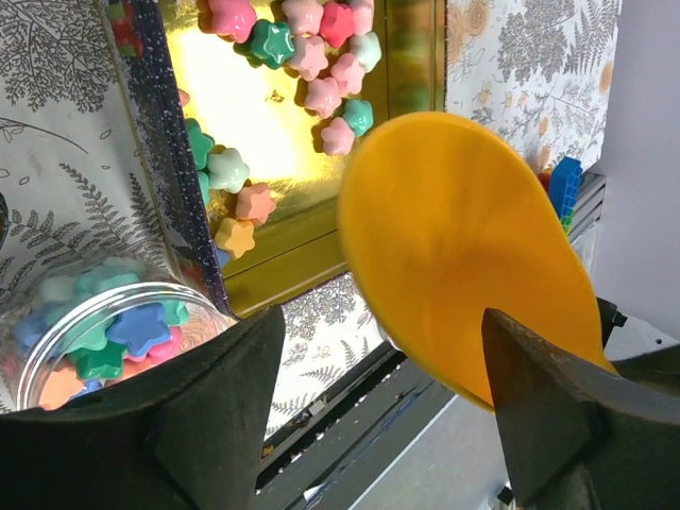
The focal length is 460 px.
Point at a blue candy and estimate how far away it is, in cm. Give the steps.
Pixel: (139, 329)
Opposite edges: (131, 309), (146, 354)
Size in the image = √((146 - 131)² + (354 - 309)²) = 47 px
Physical size ≈ 2.0 cm
Distance from the camera = focal length · physical size / size in the image = 460 · 2.0 / 47 = 19.6 cm
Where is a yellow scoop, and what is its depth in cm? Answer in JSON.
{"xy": [456, 244], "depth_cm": 17.2}
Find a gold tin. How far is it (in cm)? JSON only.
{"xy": [245, 108], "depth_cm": 24.7}
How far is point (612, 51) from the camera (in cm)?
60.2
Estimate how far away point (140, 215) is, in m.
0.227
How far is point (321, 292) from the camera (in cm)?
34.0
